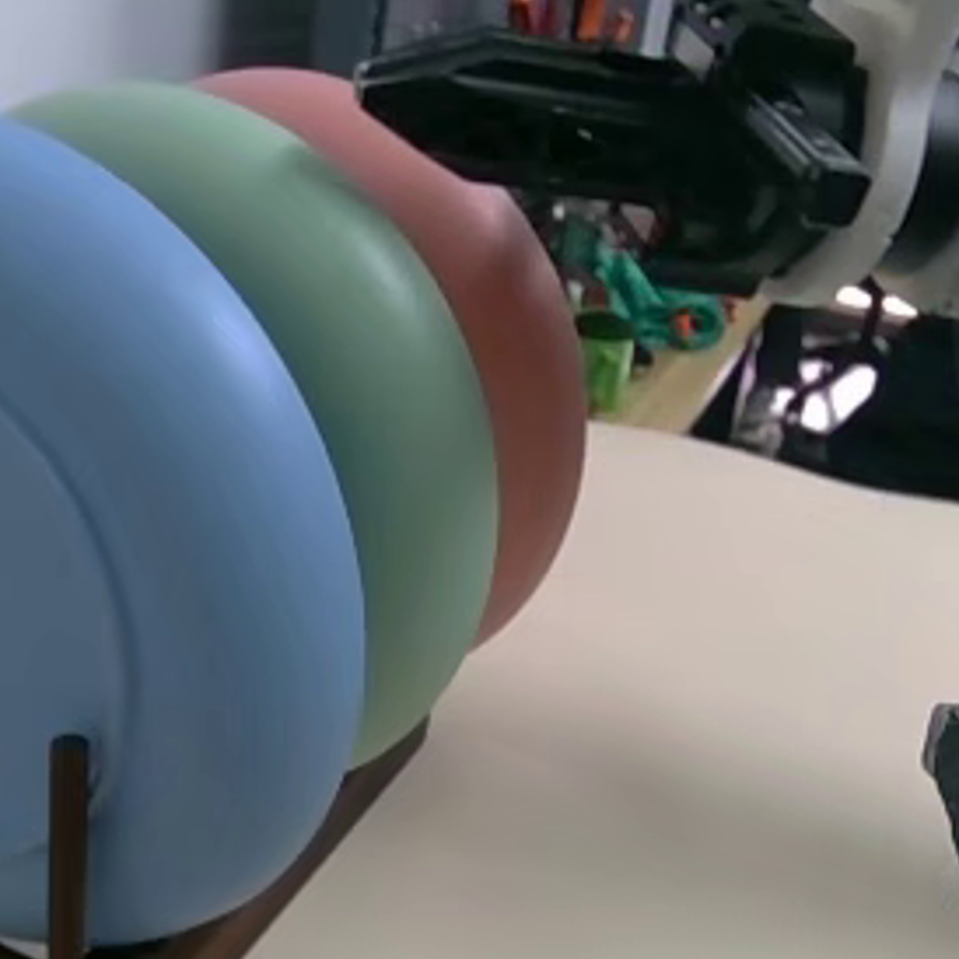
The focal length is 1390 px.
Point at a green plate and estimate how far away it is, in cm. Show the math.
Pixel: (320, 264)
Opposite edges: (163, 86), (464, 648)
Span in the image = sqrt((464 - 163)^2 + (648 - 86)^2) = 638 px
Physical span: about 13.0 cm
Distance = focal length * physical span / span in the image = 1390 * 13.0 / 638 = 28.3 cm
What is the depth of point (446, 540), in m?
0.276
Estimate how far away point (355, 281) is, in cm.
26.1
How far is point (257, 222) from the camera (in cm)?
26.2
